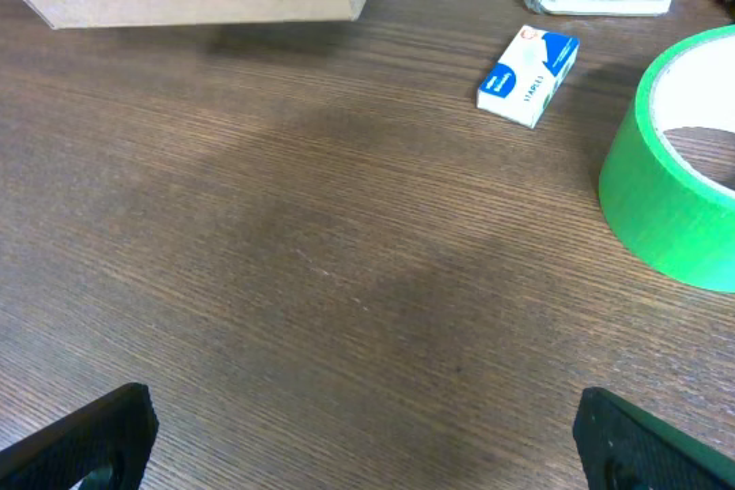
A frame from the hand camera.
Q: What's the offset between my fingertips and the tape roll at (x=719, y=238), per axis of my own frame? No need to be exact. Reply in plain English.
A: Estimate: 0.12 metres right, 0.01 metres up and 0.06 metres forward.
